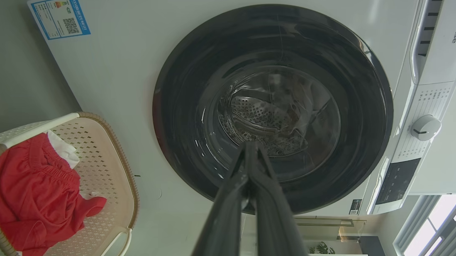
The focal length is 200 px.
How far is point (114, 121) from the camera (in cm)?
46.5
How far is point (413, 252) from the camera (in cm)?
249.5
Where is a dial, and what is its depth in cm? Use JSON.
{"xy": [425, 128], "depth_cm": 40.4}
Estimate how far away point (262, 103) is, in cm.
45.9
